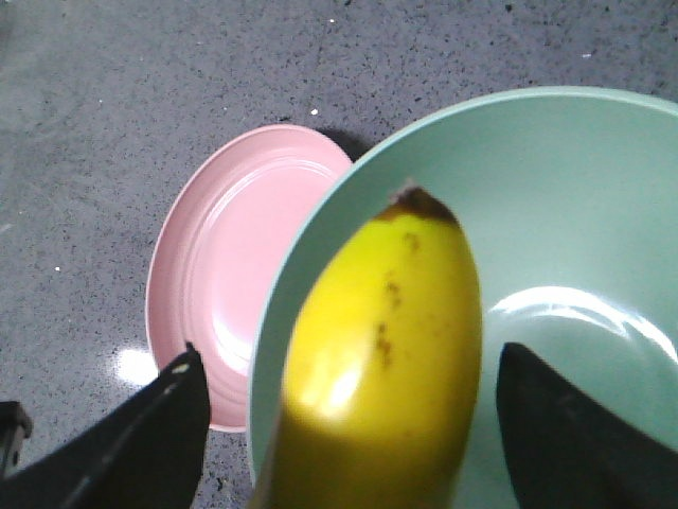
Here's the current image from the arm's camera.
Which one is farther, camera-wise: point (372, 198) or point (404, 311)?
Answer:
point (372, 198)
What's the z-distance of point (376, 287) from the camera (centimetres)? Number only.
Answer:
10.0
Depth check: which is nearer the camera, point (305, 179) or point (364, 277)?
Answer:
point (364, 277)
